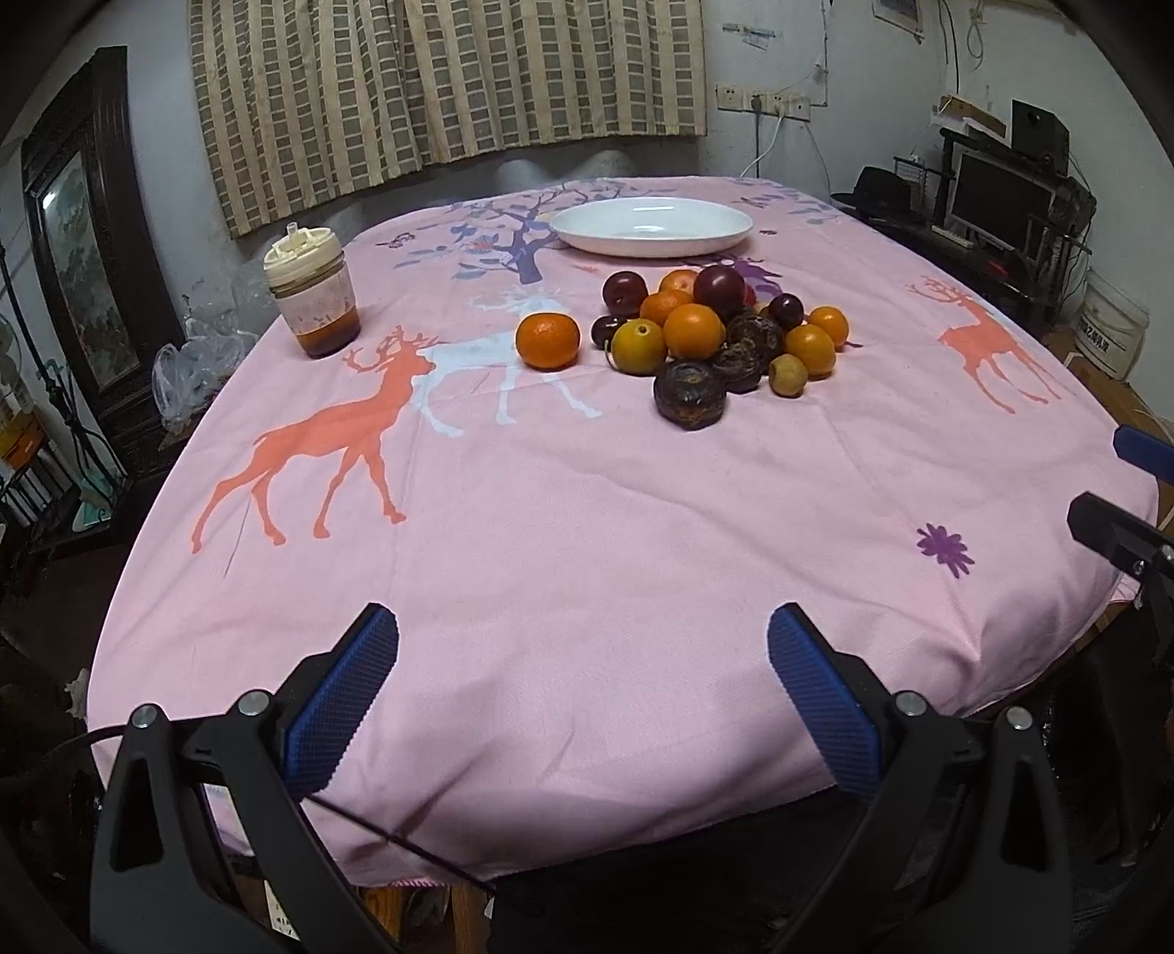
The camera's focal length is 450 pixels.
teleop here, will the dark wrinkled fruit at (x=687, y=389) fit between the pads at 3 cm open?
No
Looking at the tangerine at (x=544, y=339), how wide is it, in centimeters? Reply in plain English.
Close to 4.5 cm.
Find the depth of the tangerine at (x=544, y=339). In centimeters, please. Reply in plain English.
Approximately 29.5 cm.
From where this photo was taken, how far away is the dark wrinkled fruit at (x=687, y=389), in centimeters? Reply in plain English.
The dark wrinkled fruit at (x=687, y=389) sits about 24.8 cm away.
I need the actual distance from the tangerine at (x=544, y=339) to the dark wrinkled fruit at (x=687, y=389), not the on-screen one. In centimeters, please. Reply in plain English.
10.7 cm
